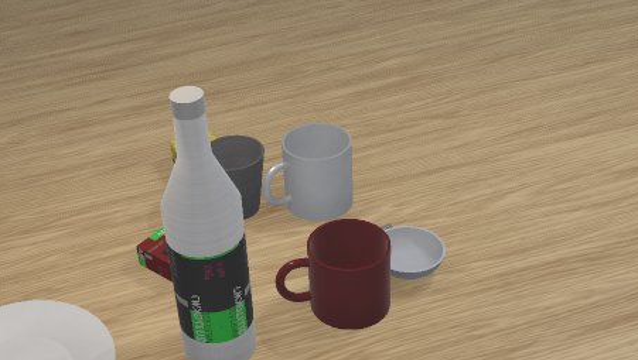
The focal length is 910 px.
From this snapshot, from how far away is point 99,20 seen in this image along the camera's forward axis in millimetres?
1632

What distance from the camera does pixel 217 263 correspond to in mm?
836

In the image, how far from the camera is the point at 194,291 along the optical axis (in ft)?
2.805

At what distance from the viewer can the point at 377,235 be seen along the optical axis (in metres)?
0.975

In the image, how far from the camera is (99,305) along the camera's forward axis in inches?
39.33

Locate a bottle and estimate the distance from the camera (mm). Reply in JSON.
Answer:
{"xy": [207, 244], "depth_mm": 821}

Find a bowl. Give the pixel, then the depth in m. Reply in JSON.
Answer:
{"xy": [415, 252], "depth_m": 1.053}

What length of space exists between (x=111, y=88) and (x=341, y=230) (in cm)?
59.0

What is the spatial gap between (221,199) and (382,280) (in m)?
0.216

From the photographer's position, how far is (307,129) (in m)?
1.131

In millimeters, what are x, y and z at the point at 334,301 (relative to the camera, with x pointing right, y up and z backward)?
(15, -125, -941)

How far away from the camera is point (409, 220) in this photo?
1.109 metres

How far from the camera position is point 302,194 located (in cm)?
109.6

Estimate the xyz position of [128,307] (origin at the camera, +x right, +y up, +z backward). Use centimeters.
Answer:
(-21.2, -14.2, -99.6)
